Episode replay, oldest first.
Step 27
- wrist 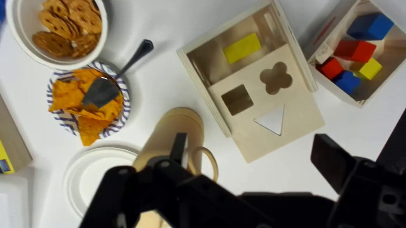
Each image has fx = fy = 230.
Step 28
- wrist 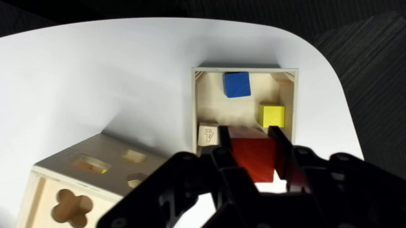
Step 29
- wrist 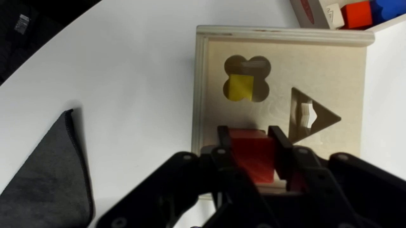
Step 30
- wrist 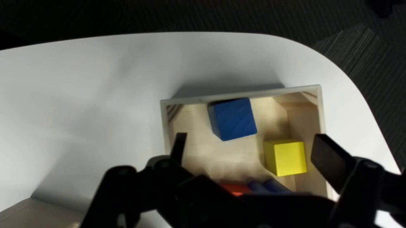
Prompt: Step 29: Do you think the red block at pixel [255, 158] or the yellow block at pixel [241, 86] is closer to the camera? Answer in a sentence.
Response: The closer one is the red block.

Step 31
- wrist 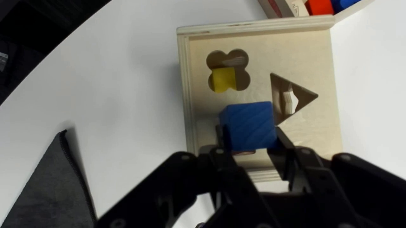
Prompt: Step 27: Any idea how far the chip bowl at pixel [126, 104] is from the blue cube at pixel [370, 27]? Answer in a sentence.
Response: I get 42.8 cm.

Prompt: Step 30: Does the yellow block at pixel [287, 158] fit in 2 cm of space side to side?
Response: No.

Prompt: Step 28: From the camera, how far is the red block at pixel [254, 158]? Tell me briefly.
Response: 14.6 cm or so.

